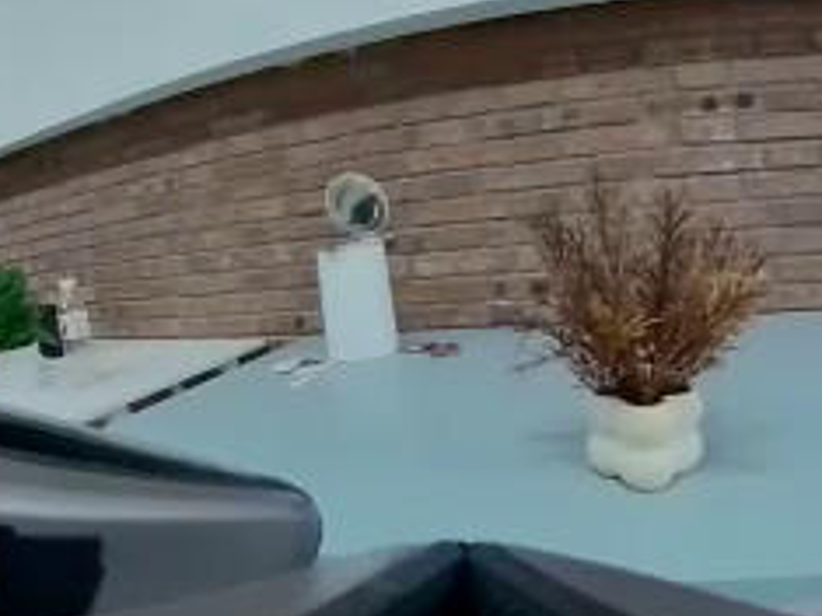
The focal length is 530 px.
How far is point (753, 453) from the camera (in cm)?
45.7
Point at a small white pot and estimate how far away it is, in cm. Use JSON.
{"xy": [641, 446], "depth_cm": 42.0}
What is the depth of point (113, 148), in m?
1.365
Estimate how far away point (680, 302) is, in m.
0.385
